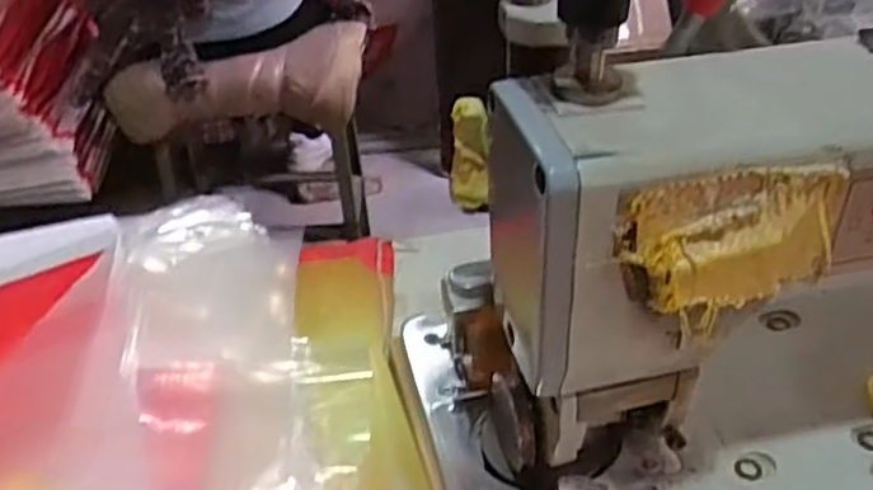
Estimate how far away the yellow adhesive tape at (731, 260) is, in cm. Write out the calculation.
Endpoints: (613, 254), (841, 212)
Physical size ≈ 8.7 cm
Size in pixels = √((841 − 613)² + (254 − 212)²) = 232 px
Focal length ≈ 820 px
Distance = focal length × physical size / size in pixels = 820 × 8.7 / 232 = 30.7 cm
